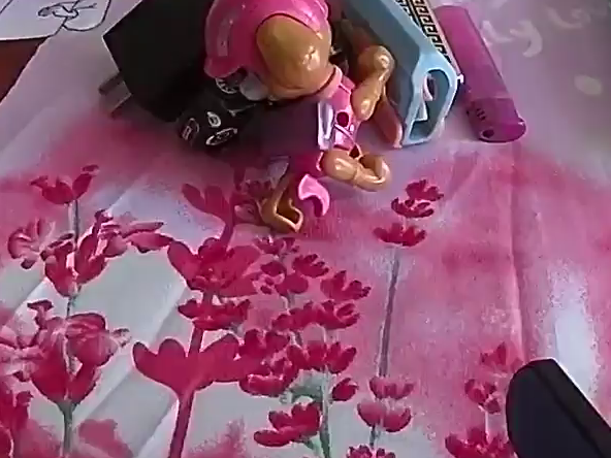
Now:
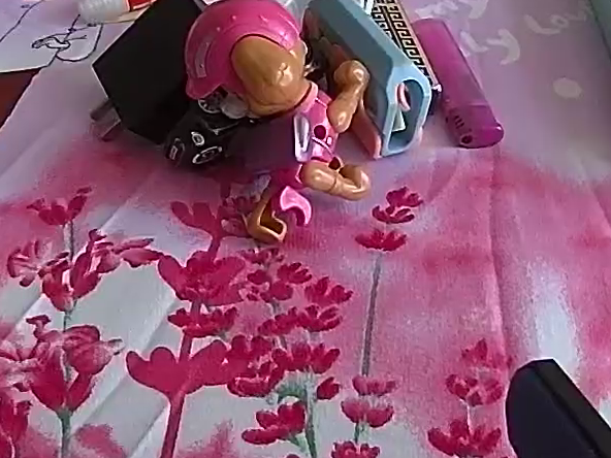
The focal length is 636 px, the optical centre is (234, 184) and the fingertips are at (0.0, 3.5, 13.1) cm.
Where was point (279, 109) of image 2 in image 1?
[301, 93]
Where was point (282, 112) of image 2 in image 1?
[304, 97]
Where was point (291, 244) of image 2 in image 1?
[307, 235]
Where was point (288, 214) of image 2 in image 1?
[306, 204]
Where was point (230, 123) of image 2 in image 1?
[248, 104]
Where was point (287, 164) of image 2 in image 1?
[307, 151]
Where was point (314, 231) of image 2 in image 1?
[331, 222]
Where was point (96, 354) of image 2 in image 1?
[101, 344]
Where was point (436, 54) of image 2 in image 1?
[458, 42]
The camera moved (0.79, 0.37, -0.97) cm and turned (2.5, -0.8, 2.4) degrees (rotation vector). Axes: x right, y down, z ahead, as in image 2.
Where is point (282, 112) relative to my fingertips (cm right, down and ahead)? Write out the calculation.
Match in image 1: (304, 97)
Lens distortion: small
Without the rotation = (304, 97) rotated by (-2.5, 0.8, -2.4) degrees = (310, 122)
Shift in x = 310 - 282 = 28 px
Pixels from centre = 310 - 234 = 76 px
Depth = (focal length * move right - pixels from centre * move ahead) / shift = (636 * 0.79 - 76 * (-0.97)) / 28 = (502.44 - (-73.72)) / 28 = 576.16 / 28 = 20.6 cm
Right of the camera = (x - centre x) * depth / focal length = (282 - 234) * 20.6 / 636 = 1.6 cm
Down from the camera = (y - centre y) * depth / focal length = (112 - 184) * 20.6 / 636 = -2.3 cm
Offset = (right, down, depth) - fingertips = (1.6, -2.3, 20.6) - (0.0, 3.5, 13.1) = (1.6, -5.8, 7.5) cm
Would the fingertips close on that exact spot? no
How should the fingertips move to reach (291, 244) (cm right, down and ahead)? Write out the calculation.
Match in image 1: (307, 235)
Lens distortion: small
Without the rotation = (307, 235) rotated by (-2.5, 0.8, -2.4) degrees = (319, 260)
Shift in x = 319 - 291 = 28 px
Pixels from centre = 319 - 234 = 85 px
Depth = (focal length * move right - pixels from centre * move ahead) / shift = (636 * 0.79 - 85 * (-0.97)) / 28 = (502.44 - (-82.45)) / 28 = 584.89 / 28 = 20.9 cm
Right of the camera = (x - centre x) * depth / focal length = (291 - 234) * 20.9 / 636 = 1.9 cm
Down from the camera = (y - centre y) * depth / focal length = (244 - 184) * 20.9 / 636 = 2.0 cm
Offset = (right, down, depth) - fingertips = (1.9, 2.0, 20.9) - (0.0, 3.5, 13.1) = (1.9, -1.5, 7.8) cm
Would the fingertips close on that exact spot? no
